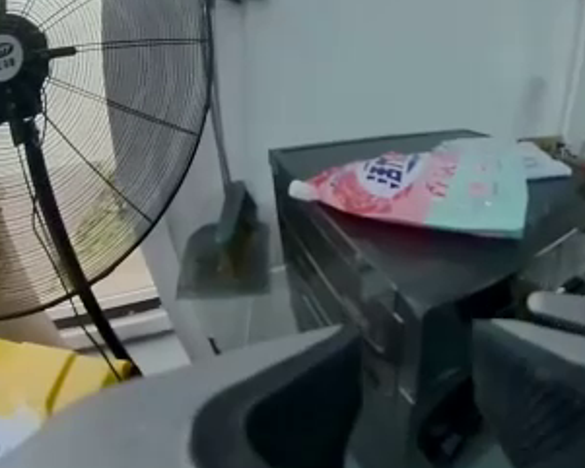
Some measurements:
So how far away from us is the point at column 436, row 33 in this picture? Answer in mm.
roughly 800 mm

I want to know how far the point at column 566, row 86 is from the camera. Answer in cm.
roughly 113.8 cm

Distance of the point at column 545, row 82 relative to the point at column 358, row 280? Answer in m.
roughly 1.746 m

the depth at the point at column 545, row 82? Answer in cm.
roughly 106.8 cm

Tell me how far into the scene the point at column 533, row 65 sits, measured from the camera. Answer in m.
roughly 0.983 m

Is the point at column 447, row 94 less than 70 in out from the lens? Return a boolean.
true

